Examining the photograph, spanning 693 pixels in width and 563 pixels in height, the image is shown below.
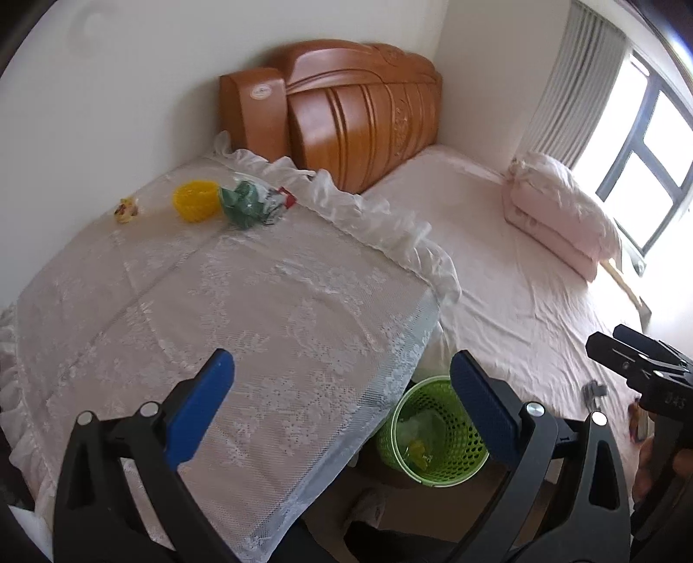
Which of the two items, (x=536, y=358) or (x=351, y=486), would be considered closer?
(x=536, y=358)

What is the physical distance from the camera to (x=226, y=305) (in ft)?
0.979

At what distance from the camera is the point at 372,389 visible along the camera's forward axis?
0.869 feet

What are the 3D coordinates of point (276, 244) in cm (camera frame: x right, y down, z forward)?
(-9.3, -5.4, 36.9)

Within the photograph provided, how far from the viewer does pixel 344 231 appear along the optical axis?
399 millimetres

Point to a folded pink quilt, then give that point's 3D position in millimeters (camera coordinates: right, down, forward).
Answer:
[559,212], at (973, -310, 871)

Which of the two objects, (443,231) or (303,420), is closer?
(303,420)

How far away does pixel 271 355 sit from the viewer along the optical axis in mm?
269

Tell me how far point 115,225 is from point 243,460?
18.04 inches

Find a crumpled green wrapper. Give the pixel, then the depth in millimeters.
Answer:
[245,204], 366 millimeters

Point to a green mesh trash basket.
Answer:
[429, 438]

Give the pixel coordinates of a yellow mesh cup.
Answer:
[196, 200]

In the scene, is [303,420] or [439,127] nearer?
[303,420]

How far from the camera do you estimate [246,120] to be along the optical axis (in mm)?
472

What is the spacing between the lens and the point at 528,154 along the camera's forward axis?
41.34 inches

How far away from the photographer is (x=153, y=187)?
0.437 meters

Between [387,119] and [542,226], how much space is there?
0.860 metres

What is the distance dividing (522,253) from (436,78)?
3.721ft

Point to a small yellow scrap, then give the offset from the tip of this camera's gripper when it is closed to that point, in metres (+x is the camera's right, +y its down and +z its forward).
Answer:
(127, 210), offset (-0.387, -0.163, 0.222)

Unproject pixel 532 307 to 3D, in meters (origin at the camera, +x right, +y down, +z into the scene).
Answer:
(0.694, 0.092, 0.788)

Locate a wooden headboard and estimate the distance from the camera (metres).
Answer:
(360, 117), 0.749 metres

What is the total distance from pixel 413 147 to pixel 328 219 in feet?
3.620

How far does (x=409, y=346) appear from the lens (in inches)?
12.17
